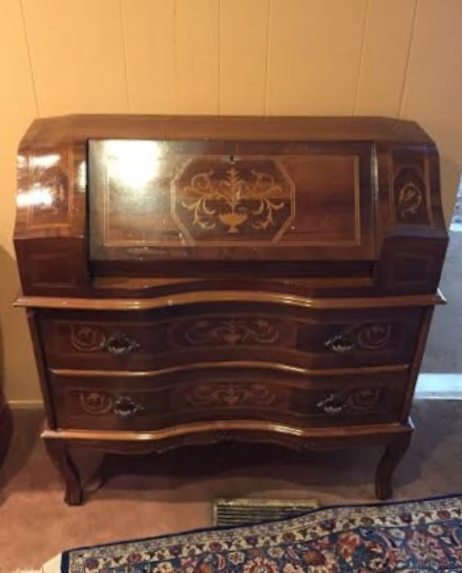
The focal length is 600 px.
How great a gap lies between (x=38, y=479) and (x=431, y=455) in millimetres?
1210

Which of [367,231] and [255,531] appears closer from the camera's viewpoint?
[367,231]

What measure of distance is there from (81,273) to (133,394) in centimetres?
35

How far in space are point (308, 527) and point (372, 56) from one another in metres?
1.25

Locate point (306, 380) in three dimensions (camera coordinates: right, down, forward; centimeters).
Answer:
(18, 23, 145)

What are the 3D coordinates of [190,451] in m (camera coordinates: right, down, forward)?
(-0.13, 0.52, 1.89)

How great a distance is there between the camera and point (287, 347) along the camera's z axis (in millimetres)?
1416

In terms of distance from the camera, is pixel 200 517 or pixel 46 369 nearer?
pixel 46 369

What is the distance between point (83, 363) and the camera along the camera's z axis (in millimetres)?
1417

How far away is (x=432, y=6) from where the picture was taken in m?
1.45

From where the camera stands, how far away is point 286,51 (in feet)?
4.92

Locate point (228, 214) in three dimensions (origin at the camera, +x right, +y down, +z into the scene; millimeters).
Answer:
(-6, -157, 1327)

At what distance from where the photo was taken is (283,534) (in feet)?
5.34

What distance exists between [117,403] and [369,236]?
0.72 metres

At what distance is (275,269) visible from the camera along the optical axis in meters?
1.33

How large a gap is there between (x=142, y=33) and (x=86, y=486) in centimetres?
126

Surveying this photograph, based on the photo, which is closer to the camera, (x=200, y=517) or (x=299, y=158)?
(x=299, y=158)

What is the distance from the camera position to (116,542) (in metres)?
1.61

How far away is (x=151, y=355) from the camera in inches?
54.8

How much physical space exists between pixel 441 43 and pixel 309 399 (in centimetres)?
94

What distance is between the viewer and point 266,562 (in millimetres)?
1560
